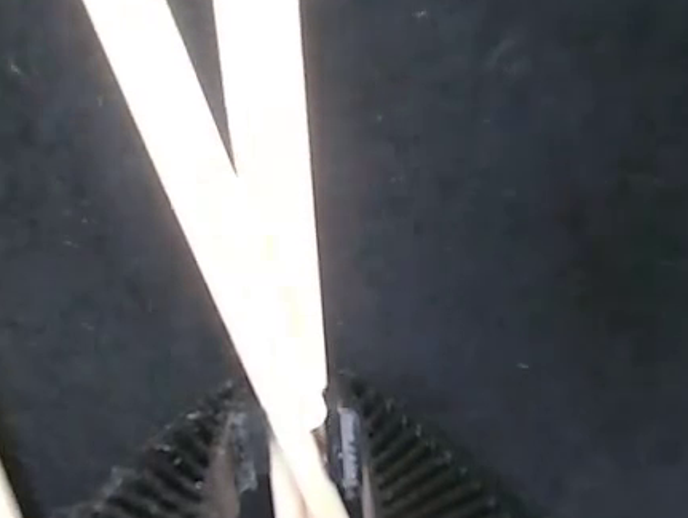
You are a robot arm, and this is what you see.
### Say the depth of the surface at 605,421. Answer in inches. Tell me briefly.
5.7 inches or so.

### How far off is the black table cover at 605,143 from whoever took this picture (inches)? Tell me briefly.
Around 4.8 inches.

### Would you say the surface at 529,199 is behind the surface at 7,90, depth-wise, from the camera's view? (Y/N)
Y

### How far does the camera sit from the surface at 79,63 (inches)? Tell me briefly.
4.1 inches or so.

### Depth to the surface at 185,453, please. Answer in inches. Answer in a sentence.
I'd estimate 4.1 inches.

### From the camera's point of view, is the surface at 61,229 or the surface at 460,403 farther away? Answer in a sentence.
It's the surface at 460,403.

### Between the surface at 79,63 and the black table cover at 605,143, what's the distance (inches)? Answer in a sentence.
My estimate is 3.3 inches.

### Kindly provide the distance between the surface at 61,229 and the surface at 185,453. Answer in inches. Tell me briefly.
roughly 1.5 inches

